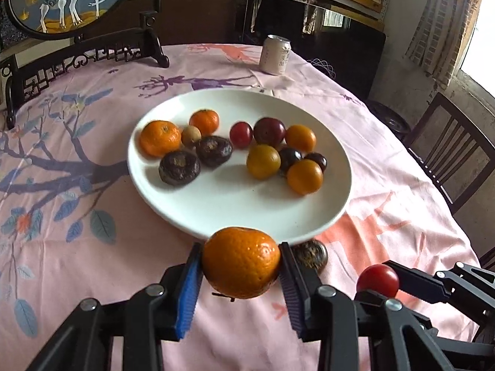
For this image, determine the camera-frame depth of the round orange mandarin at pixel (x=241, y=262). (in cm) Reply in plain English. Somewhere near 9.9 cm.
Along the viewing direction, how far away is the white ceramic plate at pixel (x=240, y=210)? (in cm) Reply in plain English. Approximately 22.2 cm.
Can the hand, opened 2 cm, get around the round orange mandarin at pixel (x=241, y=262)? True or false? False.
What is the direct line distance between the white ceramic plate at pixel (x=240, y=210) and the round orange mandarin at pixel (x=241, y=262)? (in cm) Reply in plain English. Estimated: 12.4 cm.
